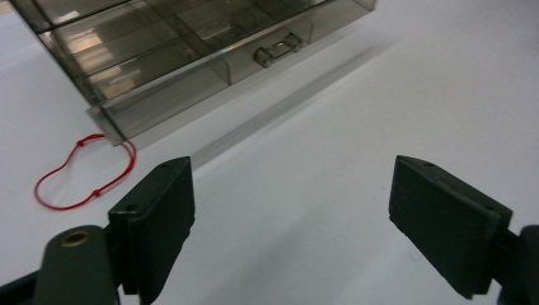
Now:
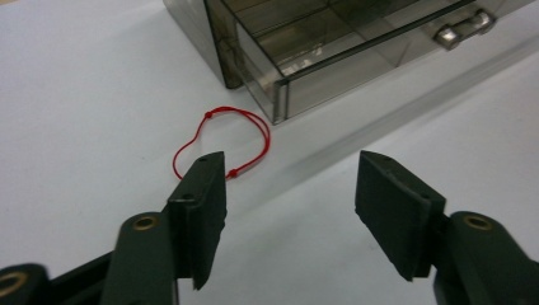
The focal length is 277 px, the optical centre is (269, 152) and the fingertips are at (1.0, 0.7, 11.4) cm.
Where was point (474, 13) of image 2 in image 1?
[285, 36]
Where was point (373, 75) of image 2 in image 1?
[207, 93]
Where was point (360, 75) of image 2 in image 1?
[190, 94]
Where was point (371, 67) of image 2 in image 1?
[202, 87]
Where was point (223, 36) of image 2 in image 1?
[76, 74]
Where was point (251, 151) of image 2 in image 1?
[116, 171]
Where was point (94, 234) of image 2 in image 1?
out of view
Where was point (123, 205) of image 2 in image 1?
out of view
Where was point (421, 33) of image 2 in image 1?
[240, 55]
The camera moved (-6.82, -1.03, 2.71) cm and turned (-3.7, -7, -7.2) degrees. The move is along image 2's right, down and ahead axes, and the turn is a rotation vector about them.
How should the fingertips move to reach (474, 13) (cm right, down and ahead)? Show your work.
Same point in image 1: (285, 36)
Lens distortion: small
Corrected for the turn = (285, 36) rotated by (3.7, 7, 7.2) degrees = (337, 17)
Shift in x = 337 - 474 = -137 px
Pixels from centre = 337 - 269 = 68 px
Depth = (focal length · move right - pixels from centre · move ahead) / shift = (277 · (-6.82) - 68 · 2.71) / (-137) = (-1889.14 - 184.28) / (-137) = -2073.42 / (-137) = 15.1 cm
Right of the camera ≈ 11.3 cm
Down from the camera ≈ -7.7 cm
Offset = (right, down, depth) - fingertips = (11.3, -7.7, 15.1) - (1.0, 0.7, 11.4) = (10.3, -8.4, 3.7) cm
Between the fingers? no
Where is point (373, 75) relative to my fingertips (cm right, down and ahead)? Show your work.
Same point in image 1: (207, 93)
Lens distortion: small
Corrected for the turn = (207, 93) rotated by (3.7, 7, 7.2) degrees = (250, 70)
Shift in x = 250 - 373 = -123 px
Pixels from centre = 250 - 269 = -19 px
Depth = (focal length · move right - pixels from centre · move ahead) / shift = (277 · (-6.82) - (-19) · 2.71) / (-123) = (-1889.14 - (-51.49)) / (-123) = -1837.65 / (-123) = 14.9 cm
Right of the camera = (x - centre x) · depth / focal length = (373 - 269) · 14.9 / 277 = 5.6 cm
Down from the camera = (y - centre y) · depth / focal length = (75 - 152) · 14.9 / 277 = -4.1 cm
Offset = (right, down, depth) - fingertips = (5.6, -4.1, 14.9) - (1.0, 0.7, 11.4) = (4.6, -4.8, 3.5) cm
Between the fingers? no
